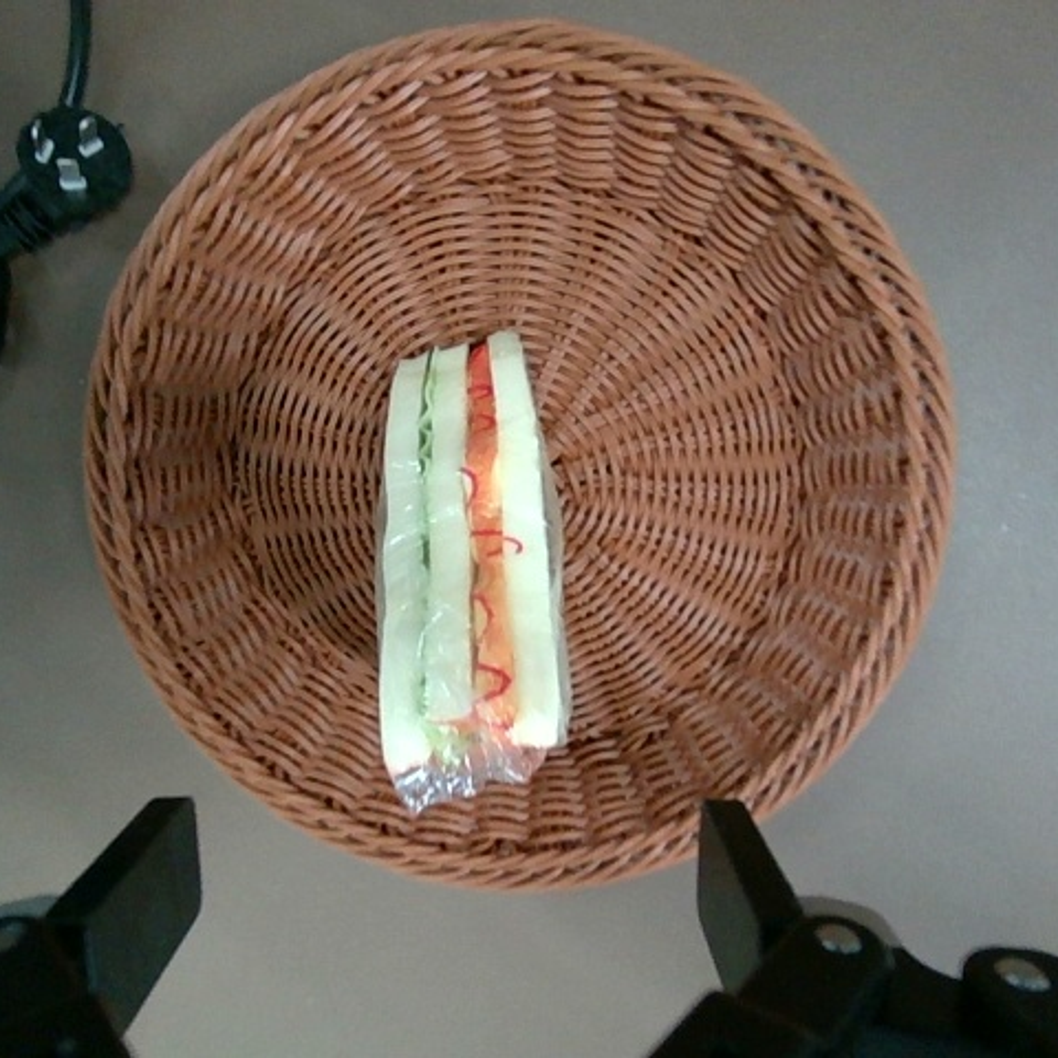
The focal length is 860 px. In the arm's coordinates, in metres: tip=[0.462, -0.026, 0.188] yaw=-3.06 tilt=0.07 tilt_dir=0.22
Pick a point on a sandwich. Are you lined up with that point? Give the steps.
Sandwich: at (468, 569)
Going straight down, the gripper lands at: (490, 692)
Error right in the image ~ -0.008 m
Error up in the image ~ 0.028 m
Image right, in the arm's axes = (cos(yaw), sin(yaw)) = (cos(-3.06), sin(-3.06)) = (-0.997, -0.082)
Image up, in the arm's axes = (-sin(yaw), cos(yaw)) = (0.082, -0.997)
Move = error right * image right + error up * image up = -0.008 * (-0.997, -0.082) + 0.028 * (0.082, -0.997) = (0.010, -0.027) m
Target = tip + move = (0.462, -0.026) + (0.010, -0.027) = (0.472, -0.053) m
Distance to move = sqrt(0.010**2 + (-0.027)**2) = 0.029 m
Lined up (within 0.02 m)? 0.029 >= 0.02, so no
